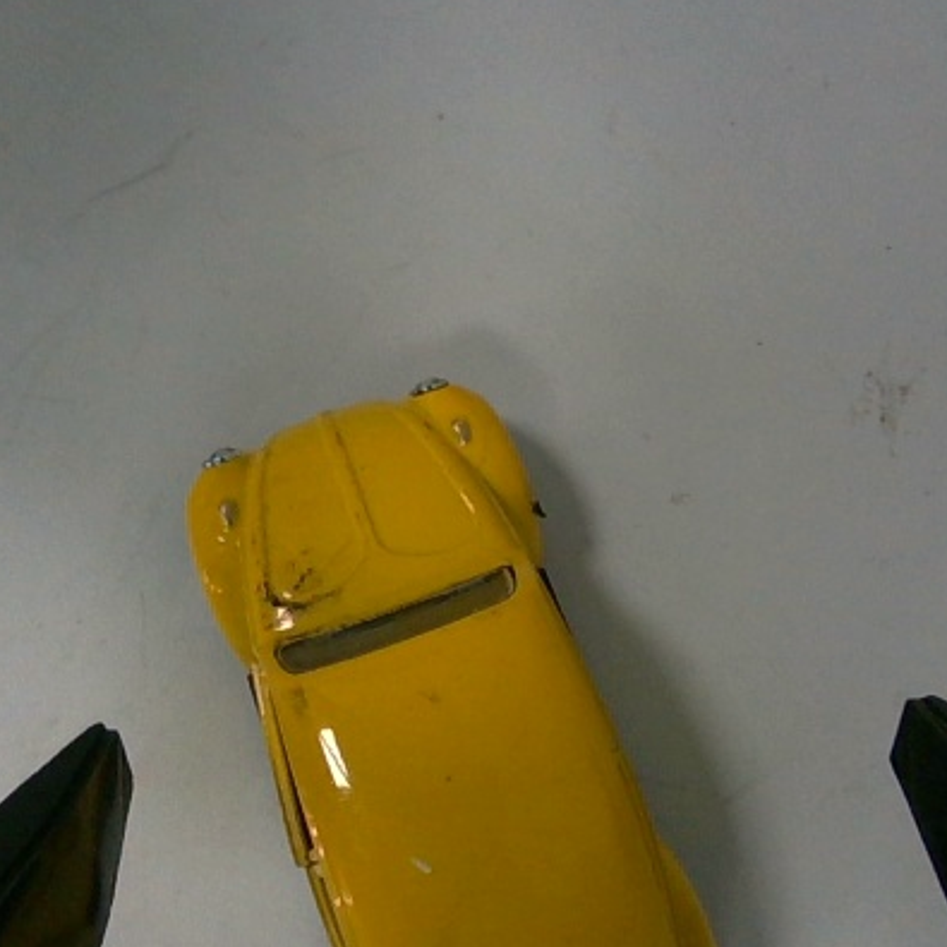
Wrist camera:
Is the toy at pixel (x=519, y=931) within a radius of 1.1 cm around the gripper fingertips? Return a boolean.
False
